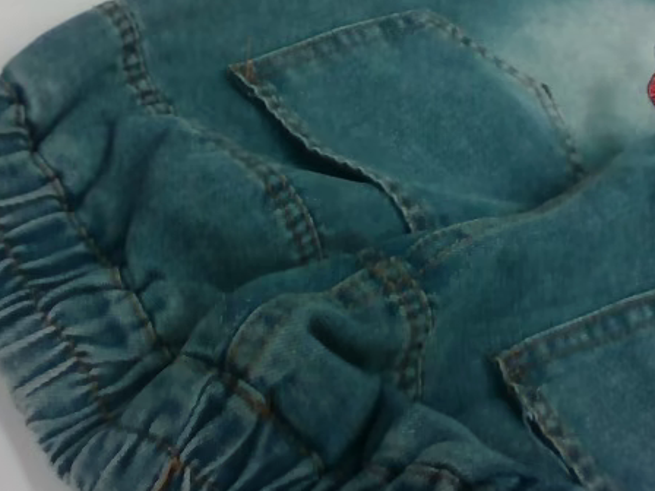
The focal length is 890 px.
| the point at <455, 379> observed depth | 0.276 m |
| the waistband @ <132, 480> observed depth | 0.218 m |
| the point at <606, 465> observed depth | 0.277 m |
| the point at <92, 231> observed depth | 0.256 m |
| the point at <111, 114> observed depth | 0.271 m |
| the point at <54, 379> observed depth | 0.228 m |
